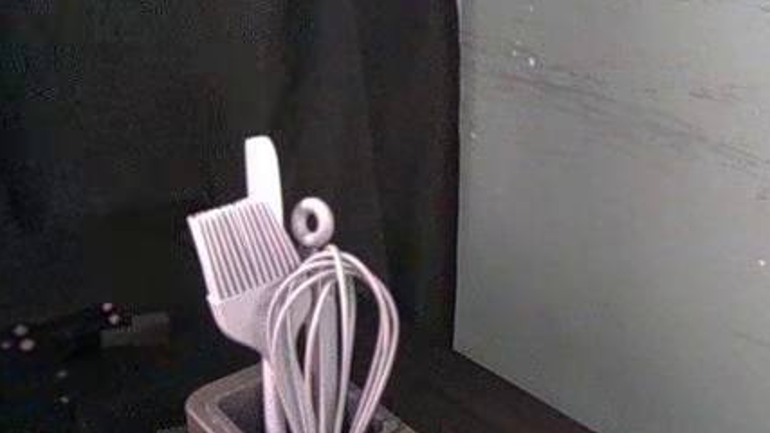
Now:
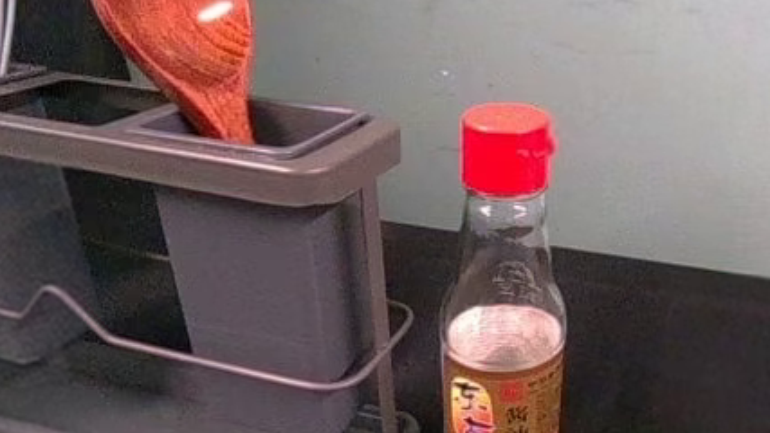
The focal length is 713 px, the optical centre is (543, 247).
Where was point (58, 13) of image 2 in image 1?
[416, 123]
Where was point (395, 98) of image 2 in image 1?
[701, 270]
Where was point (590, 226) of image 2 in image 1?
out of view
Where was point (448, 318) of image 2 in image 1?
out of view
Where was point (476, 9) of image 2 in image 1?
out of view
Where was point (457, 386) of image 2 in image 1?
out of view
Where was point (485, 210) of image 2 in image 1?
out of view
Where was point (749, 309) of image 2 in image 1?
out of view
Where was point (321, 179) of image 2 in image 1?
out of view
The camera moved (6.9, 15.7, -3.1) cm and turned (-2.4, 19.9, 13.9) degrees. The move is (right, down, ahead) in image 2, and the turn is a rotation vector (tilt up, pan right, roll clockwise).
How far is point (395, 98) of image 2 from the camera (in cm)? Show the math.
Same point in image 1: (701, 270)
Lens distortion: small
Corrected for the turn = (701, 270) rotated by (2.4, -19.9, -13.9) degrees = (450, 232)
Parallax in y = 232 - 98 = 134 px
Pixels from centre = 232 - 247 = -15 px
Depth = (focal length * move down - pixels from centre * move ahead) / parallax = (713 * 15.7 - (-15) * (-3.1)) / 134 = (11194.1 - 46.5) / 134 = 11147.6 / 134 = 83.2 cm
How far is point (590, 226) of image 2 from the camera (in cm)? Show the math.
Same point in image 1: out of view, so can't triangulate
Estimated depth: about 84.7 cm
